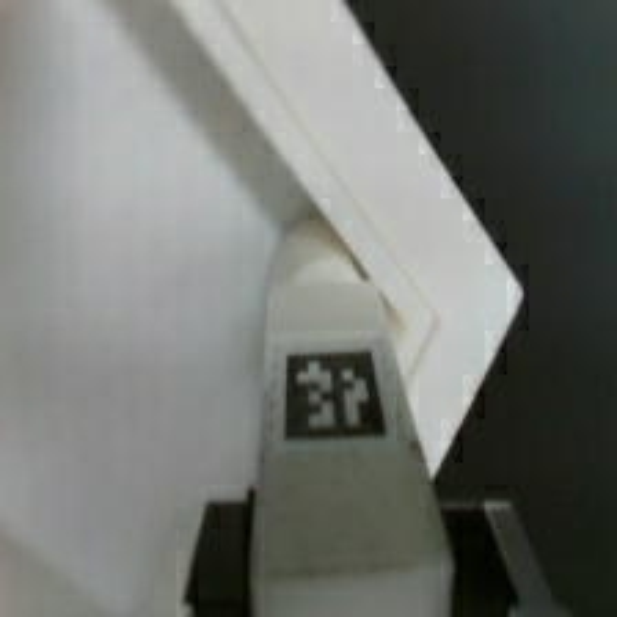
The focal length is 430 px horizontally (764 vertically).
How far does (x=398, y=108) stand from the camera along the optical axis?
0.123m

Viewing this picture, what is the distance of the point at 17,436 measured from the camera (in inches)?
6.07

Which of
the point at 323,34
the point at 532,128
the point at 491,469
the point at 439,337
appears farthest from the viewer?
the point at 491,469

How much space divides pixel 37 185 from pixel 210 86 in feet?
0.189

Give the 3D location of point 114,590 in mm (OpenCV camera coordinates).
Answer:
(-78, 63, 172)

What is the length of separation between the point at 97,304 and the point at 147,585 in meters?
0.068

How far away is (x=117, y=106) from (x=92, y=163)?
0.044ft

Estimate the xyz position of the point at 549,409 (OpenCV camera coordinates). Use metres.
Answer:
(0.101, 0.025, 0.187)

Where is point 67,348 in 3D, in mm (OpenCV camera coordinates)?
(-84, 9, 150)

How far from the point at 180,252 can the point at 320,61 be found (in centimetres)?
6.3

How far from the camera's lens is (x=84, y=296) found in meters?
0.148

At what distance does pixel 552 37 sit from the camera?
0.508ft

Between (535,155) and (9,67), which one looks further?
(535,155)

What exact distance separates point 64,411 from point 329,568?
128 mm

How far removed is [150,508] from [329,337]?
0.343 ft

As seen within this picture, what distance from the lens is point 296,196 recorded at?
15.1 centimetres

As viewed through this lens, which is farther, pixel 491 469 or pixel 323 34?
pixel 491 469

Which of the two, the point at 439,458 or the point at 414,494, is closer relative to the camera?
the point at 414,494

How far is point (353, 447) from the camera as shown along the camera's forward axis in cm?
7.7

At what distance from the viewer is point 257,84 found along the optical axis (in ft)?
0.383

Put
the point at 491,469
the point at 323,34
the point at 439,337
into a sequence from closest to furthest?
the point at 323,34 → the point at 439,337 → the point at 491,469

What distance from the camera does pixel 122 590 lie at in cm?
17.2

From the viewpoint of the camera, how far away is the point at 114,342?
152 mm
